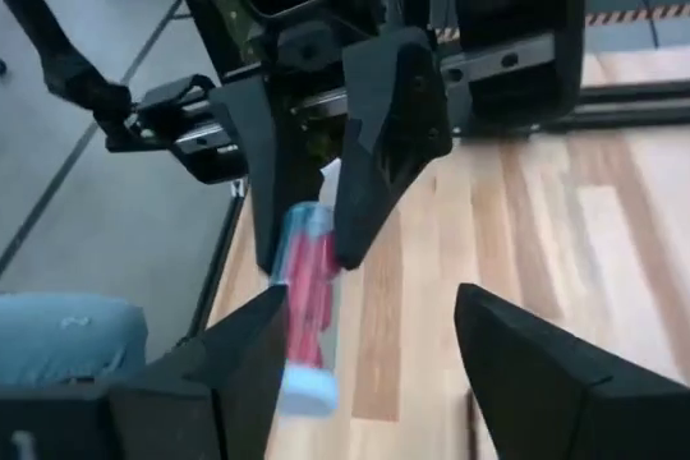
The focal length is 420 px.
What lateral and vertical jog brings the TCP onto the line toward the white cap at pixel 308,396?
0.017 m left / 0.018 m down
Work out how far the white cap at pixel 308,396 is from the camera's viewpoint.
Around 0.101 m
